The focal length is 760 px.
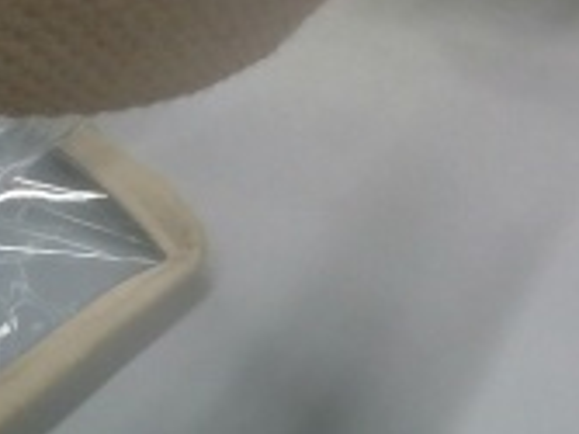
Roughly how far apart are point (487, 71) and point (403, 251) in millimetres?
89

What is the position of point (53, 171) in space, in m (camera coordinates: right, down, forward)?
(-0.055, -0.011, 0.174)

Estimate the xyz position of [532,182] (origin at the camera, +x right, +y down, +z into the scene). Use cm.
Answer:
(7.0, -1.0, 22.0)

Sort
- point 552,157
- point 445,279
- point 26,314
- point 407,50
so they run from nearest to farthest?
point 26,314
point 445,279
point 552,157
point 407,50

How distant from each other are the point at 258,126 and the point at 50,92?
15.3 centimetres

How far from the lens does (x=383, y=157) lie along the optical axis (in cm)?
21.4

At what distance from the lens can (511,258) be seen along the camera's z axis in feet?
0.654

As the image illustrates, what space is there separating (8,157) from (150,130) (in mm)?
41

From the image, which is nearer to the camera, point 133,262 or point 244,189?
point 133,262

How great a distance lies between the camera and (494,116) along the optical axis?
9.32 inches

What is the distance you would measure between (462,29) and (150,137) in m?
0.125

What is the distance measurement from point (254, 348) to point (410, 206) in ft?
0.209

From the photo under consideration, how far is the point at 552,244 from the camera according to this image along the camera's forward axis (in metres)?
0.206

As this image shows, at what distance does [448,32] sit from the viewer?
26.2 cm

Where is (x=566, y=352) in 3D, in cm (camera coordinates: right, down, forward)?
(6.6, 3.2, 18.4)

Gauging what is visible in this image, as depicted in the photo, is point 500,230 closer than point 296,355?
No

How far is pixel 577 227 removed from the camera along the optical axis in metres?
0.213

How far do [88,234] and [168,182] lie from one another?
0.030 meters

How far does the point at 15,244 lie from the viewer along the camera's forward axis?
0.165 meters

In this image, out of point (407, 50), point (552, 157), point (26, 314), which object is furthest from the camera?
point (407, 50)

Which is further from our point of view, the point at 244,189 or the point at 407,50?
the point at 407,50

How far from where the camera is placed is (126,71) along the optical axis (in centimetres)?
6.5

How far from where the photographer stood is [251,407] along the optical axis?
0.157 metres
